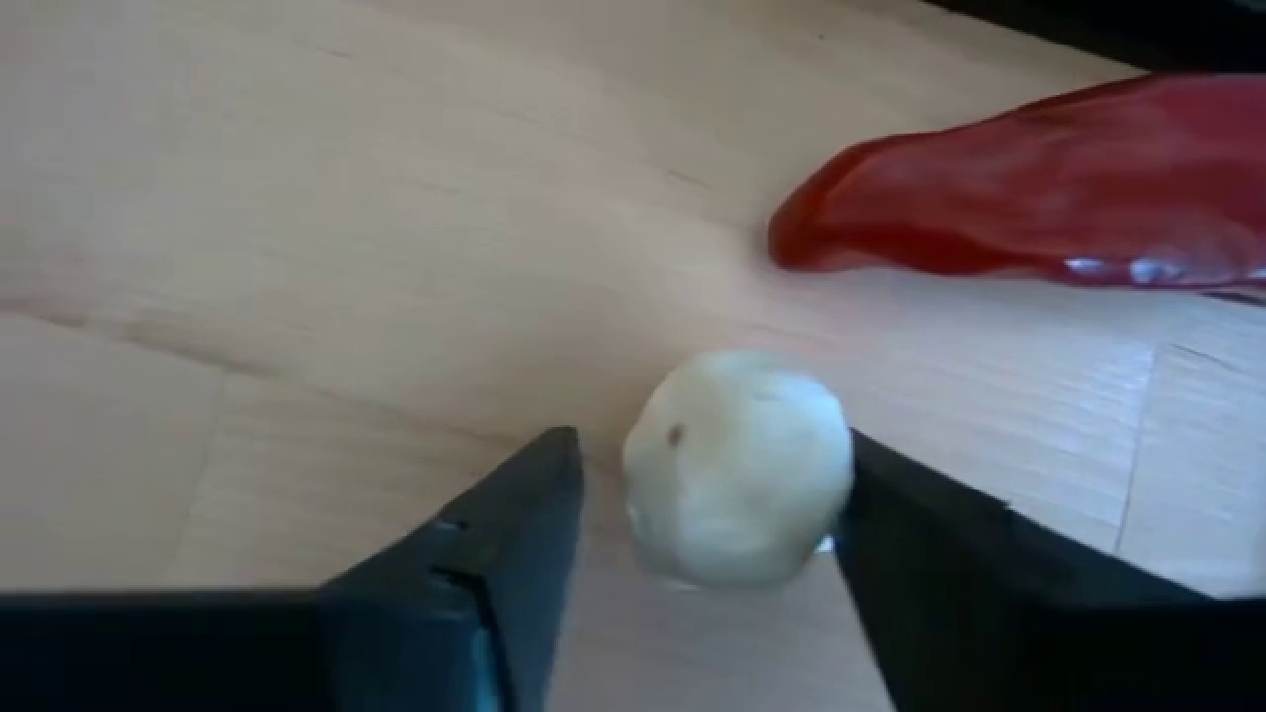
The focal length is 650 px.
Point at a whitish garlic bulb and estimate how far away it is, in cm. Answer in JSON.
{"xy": [736, 471], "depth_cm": 8.6}
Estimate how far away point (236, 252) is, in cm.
10.7
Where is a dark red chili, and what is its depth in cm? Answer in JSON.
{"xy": [1029, 188], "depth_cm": 9.7}
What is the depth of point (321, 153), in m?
0.109
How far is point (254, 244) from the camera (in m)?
0.107
